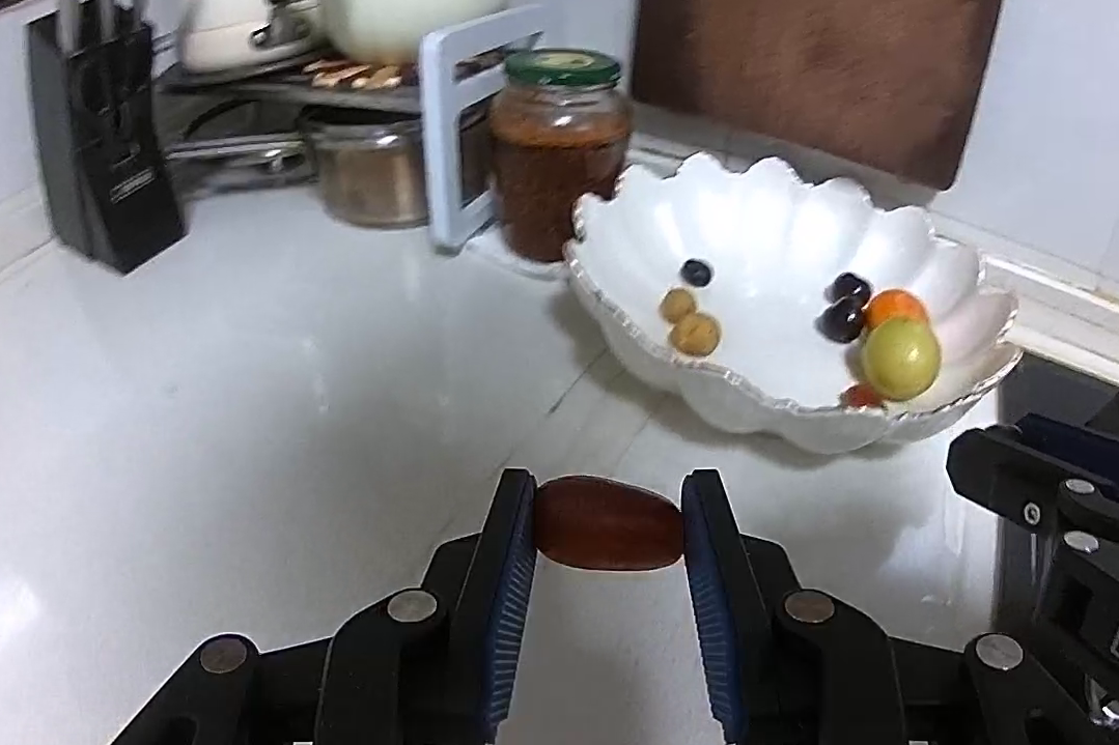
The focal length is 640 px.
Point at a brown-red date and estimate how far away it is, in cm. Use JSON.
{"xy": [609, 536], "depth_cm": 11.2}
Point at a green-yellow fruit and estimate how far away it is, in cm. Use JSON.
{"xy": [899, 354], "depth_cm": 33.3}
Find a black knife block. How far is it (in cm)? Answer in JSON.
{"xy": [104, 140], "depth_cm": 37.4}
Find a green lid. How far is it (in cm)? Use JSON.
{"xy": [563, 70], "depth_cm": 39.0}
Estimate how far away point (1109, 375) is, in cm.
39.6
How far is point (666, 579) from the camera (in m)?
0.263
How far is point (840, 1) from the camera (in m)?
0.382
